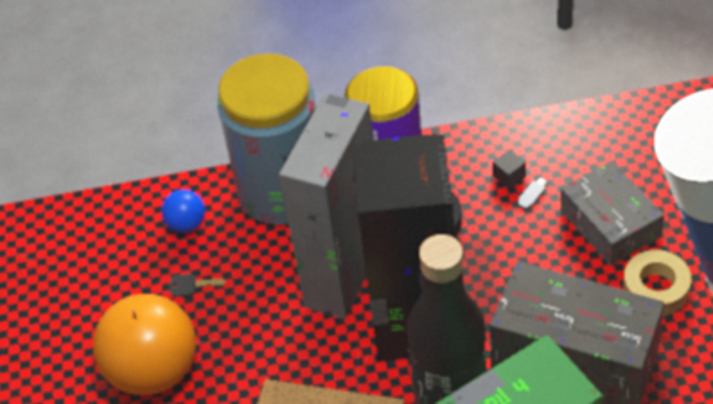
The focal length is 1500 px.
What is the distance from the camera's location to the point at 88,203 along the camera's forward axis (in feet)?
4.681

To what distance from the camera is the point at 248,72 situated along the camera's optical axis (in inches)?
51.61

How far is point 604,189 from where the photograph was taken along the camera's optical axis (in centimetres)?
134.2

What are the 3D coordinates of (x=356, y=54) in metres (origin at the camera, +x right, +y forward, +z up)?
(0.000, 2.589, 0.254)

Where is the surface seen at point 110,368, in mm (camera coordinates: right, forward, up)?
(-200, 1243, -136)

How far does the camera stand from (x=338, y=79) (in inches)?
100.60

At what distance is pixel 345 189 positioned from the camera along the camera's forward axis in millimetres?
1225

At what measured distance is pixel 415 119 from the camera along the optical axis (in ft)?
4.353

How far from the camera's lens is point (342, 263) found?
126.6 cm

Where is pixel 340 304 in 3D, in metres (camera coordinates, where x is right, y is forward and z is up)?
(-0.014, 1.302, -0.089)

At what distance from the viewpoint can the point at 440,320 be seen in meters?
1.104

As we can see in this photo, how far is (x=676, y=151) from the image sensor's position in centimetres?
78.0
